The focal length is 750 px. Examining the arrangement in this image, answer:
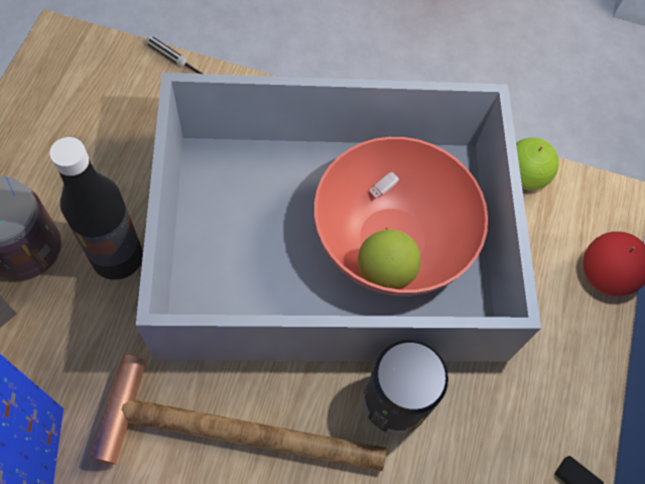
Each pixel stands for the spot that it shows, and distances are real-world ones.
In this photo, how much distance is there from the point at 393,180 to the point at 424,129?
86 millimetres

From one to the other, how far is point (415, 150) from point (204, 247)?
27.8 centimetres

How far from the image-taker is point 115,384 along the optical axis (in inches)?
31.39

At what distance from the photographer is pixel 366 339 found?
0.773m

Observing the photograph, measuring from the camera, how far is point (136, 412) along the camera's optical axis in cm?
78.4

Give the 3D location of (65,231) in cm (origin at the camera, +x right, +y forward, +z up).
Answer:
(-30.5, 89.4, 1.3)

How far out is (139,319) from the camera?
2.390 feet

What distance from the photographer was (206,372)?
0.831 metres

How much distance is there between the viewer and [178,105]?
35.04 inches

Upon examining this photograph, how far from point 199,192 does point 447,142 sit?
324mm

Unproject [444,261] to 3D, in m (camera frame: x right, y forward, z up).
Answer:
(0.145, 0.880, -0.023)

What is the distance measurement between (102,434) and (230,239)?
0.262 meters

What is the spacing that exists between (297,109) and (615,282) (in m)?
0.421

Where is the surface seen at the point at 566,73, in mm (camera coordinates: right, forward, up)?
(733, 2227, 507)

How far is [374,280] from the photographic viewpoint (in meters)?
0.812

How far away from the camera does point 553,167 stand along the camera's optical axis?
910 mm

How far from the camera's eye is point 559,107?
85.52 inches

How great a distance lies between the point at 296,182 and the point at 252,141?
8.1 centimetres
